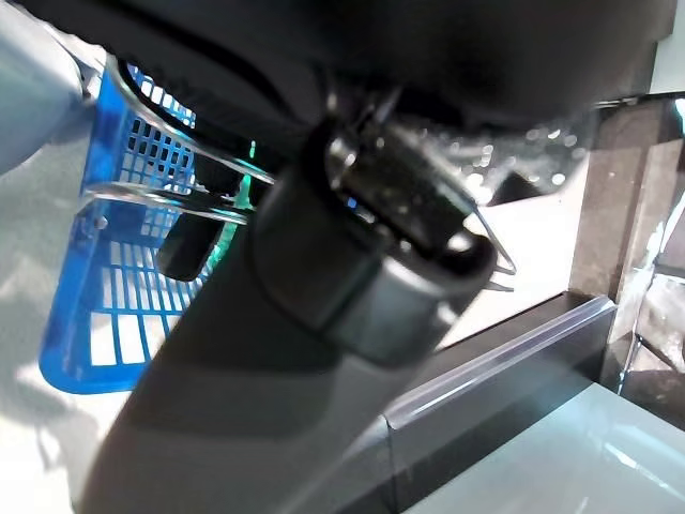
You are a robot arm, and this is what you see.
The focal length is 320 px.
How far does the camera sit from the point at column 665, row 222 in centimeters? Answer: around 95.3 centimetres
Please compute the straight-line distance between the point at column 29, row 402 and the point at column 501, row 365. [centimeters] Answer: around 94.4 centimetres
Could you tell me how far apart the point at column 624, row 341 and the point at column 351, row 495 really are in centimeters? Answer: around 104.8 centimetres
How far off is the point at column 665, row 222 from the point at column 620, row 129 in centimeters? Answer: around 33.6 centimetres
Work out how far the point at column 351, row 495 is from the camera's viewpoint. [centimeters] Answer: around 69.8 centimetres
